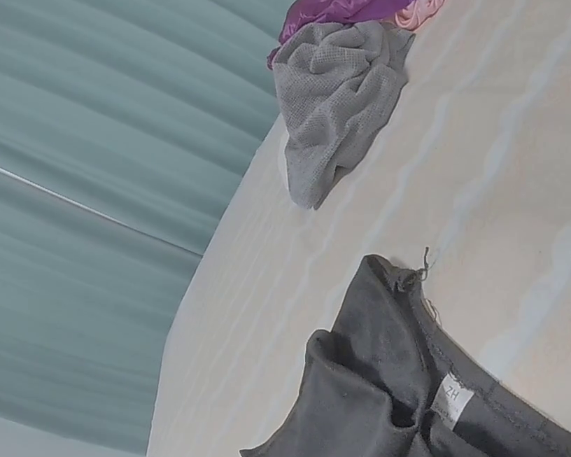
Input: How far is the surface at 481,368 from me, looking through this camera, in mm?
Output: It's about 131mm away.
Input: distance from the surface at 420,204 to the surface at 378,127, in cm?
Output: It comes to 15cm.
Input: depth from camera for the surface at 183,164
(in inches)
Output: Depth: 64in.
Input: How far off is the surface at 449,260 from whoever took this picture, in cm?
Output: 18cm.
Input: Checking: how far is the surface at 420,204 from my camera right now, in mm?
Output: Depth: 232mm.
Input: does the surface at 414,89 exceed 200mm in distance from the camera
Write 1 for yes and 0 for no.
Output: 1
